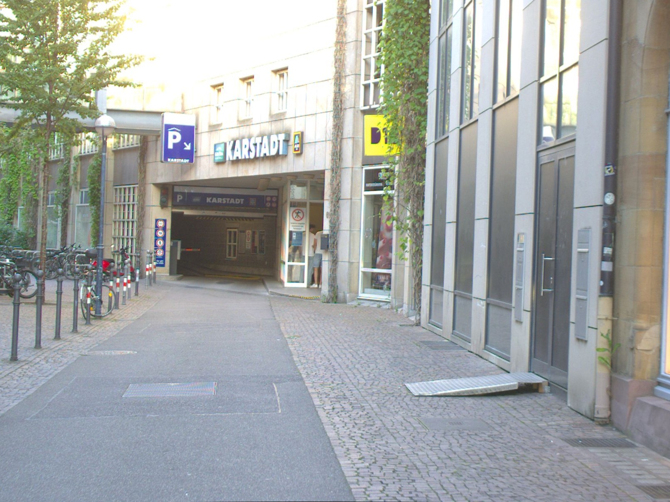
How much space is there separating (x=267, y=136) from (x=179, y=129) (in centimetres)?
518

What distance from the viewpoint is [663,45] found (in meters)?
11.1

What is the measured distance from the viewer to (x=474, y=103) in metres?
20.8

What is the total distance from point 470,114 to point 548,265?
21.4ft

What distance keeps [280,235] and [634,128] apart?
4034 cm

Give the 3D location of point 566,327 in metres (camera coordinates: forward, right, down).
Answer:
(13.67, 2.20, 0.73)

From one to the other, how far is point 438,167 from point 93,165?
34.9 meters

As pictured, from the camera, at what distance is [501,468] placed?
9.61 metres

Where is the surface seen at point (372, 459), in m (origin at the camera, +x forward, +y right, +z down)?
(9.96, 0.26, 1.44)

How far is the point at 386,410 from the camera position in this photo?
42.0 feet

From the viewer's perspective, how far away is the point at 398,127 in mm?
28720

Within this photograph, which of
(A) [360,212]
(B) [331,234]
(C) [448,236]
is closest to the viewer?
(C) [448,236]

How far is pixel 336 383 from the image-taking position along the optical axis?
49.6 feet

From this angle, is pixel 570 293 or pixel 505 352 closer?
pixel 570 293

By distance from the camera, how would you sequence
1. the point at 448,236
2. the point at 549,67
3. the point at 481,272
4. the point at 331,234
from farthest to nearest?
1. the point at 331,234
2. the point at 448,236
3. the point at 481,272
4. the point at 549,67

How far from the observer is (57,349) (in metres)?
19.5

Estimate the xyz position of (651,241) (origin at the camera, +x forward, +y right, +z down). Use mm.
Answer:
(11167, 2455, -73)

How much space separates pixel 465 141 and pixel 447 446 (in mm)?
11030

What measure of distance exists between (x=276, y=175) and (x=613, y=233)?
28615mm

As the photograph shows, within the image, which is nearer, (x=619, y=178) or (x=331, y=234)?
(x=619, y=178)

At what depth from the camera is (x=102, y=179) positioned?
175ft

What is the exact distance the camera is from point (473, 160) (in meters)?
20.8

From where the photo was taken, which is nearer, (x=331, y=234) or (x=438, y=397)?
(x=438, y=397)
